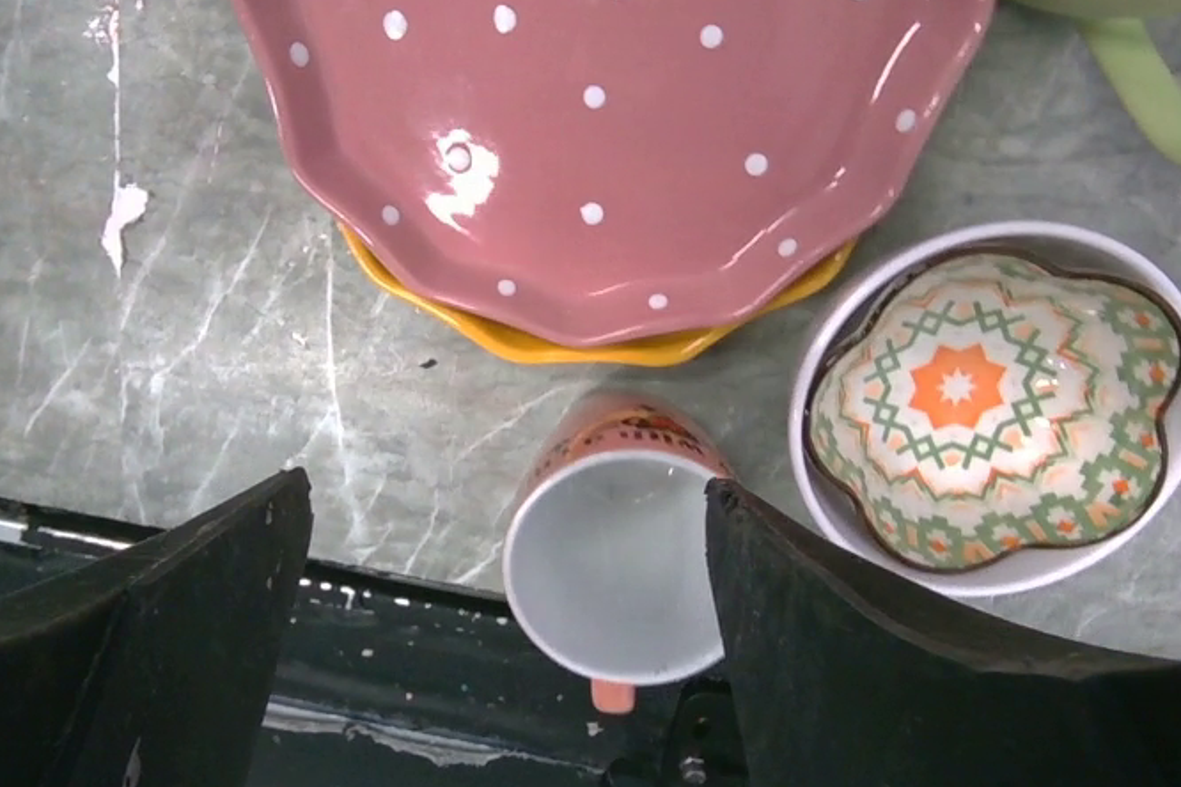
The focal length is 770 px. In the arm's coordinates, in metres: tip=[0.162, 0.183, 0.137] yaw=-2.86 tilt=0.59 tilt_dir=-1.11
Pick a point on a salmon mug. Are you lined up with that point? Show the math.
Salmon mug: at (603, 553)
Going straight down, the gripper lands at: (554, 358)
Offset right in the picture ≈ 0.019 m
Offset up in the picture ≈ -0.043 m
Picture right, in the arm's axes = (cos(yaw), sin(yaw)) = (cos(-2.86), sin(-2.86)) = (-0.961, -0.278)
Picture up, in the arm's axes = (-sin(yaw), cos(yaw)) = (0.278, -0.961)
Move = offset right × picture right + offset up × picture up = 0.019 × (-0.961, -0.278) + (-0.043) × (0.278, -0.961) = (-0.030, 0.036) m
New position = tip + move = (0.162, 0.183) + (-0.030, 0.036) = (0.132, 0.219) m
Distance to move = √((-0.030)² + 0.036²) = 0.047 m
Lined up (within 0.02 m)? 0.047 ≥ 0.02, so no
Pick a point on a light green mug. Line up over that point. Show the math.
Light green mug: at (1173, 130)
Going straight down, the gripper lands at: (554, 358)
Offset right in the picture ≈ 0.159 m
Offset up in the picture ≈ 0.068 m
Picture right, in the arm's axes = (cos(yaw), sin(yaw)) = (cos(-2.86), sin(-2.86)) = (-0.961, -0.278)
Picture up, in the arm's axes = (-sin(yaw), cos(yaw)) = (0.278, -0.961)
Move = offset right × picture right + offset up × picture up = 0.159 × (-0.961, -0.278) + 0.068 × (0.278, -0.961) = (-0.134, -0.110) m
New position = tip + move = (0.162, 0.183) + (-0.134, -0.110) = (0.028, 0.073) m
Distance to move = √((-0.134)² + (-0.110)²) = 0.173 m
Lined up to begin with (within 0.02 m)? 0.173 ≥ 0.02, so no
